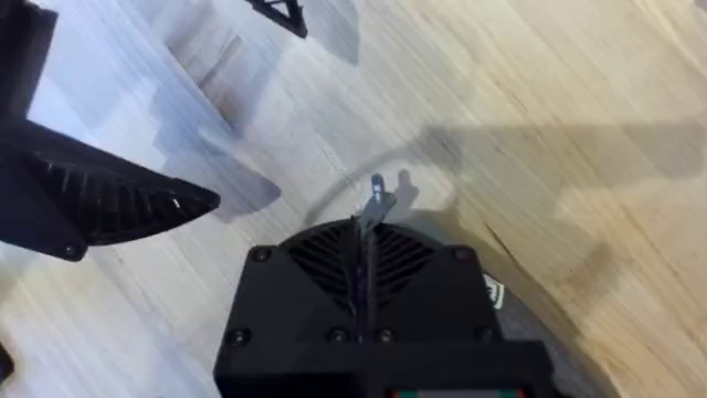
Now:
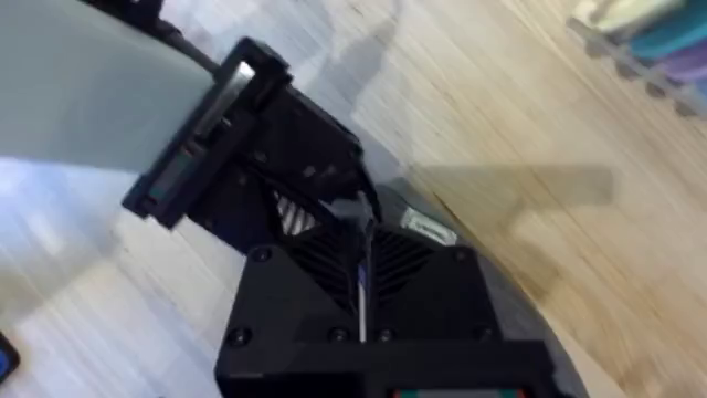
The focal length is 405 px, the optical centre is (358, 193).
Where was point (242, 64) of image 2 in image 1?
moved
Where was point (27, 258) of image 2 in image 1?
[18, 259]
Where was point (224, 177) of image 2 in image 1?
moved
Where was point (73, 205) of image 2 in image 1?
hidden
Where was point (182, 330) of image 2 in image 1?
[179, 355]
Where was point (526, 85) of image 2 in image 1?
[627, 88]
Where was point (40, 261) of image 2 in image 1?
[31, 264]
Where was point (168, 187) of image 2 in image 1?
moved
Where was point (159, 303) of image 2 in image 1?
[155, 323]
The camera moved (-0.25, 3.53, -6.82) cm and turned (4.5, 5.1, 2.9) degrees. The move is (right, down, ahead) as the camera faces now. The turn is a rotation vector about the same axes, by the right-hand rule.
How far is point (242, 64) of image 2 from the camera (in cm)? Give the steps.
In image 1: it moved, so can't triangulate
Estimated depth ≈ 17.0 cm
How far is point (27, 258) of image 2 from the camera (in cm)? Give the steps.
In image 1: (18, 259)
Lens distortion: small
Corrected for the turn = (18, 259) rotated by (-4.5, -5.1, -2.9) degrees = (-51, 319)
Parallax in x = -51 - 27 = -78 px
Pixels from centre = -51 - 358 = -409 px
Depth = (focal length × move right - pixels from centre × move ahead) / parallax = (405 × (-0.25) - (-409) × (-6.82)) / (-78) = (-101.25 - 2789.38) / (-78) = -2890.63 / (-78) = 37.1 cm
